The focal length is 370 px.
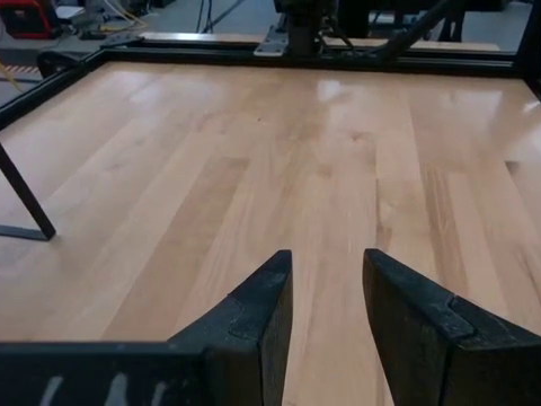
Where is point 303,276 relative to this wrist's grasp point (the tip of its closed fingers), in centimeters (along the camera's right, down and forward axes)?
(0.8, 3.7, 17.6)

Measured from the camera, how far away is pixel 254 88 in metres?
0.566

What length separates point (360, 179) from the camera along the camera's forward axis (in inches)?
14.72

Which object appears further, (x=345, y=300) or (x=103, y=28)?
(x=103, y=28)

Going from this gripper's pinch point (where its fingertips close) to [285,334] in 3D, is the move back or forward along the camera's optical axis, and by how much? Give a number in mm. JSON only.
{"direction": "back", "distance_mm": 21}

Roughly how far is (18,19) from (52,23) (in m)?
0.267

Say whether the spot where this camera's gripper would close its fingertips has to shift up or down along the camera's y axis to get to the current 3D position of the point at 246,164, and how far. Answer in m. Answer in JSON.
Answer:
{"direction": "up", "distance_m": 0.063}

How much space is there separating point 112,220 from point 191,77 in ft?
1.135

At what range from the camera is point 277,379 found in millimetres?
78

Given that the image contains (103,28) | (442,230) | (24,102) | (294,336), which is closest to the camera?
(294,336)

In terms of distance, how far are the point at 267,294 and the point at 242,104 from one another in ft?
1.573

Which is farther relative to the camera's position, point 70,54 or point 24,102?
point 70,54

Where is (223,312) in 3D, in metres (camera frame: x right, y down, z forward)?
(-0.008, 0.020, 0.068)

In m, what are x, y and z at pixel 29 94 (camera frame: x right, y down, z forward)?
(-0.343, -0.156, 0.545)

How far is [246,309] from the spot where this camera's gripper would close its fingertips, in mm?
46

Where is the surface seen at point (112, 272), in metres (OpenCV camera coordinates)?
(-0.127, 0.056, 0.302)

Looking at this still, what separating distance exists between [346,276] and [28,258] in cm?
26.6

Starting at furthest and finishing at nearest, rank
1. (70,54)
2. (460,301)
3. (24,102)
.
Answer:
1. (70,54)
2. (24,102)
3. (460,301)

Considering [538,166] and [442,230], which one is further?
[538,166]

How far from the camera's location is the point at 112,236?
1.095 feet

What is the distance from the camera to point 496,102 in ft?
1.619

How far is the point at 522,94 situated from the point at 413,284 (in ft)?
1.888

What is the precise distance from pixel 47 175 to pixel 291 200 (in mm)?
271

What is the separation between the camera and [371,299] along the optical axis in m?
0.095

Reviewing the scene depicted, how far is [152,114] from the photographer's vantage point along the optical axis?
1.686 feet

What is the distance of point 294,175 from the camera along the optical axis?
0.388 meters

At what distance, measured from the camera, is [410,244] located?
0.990ft
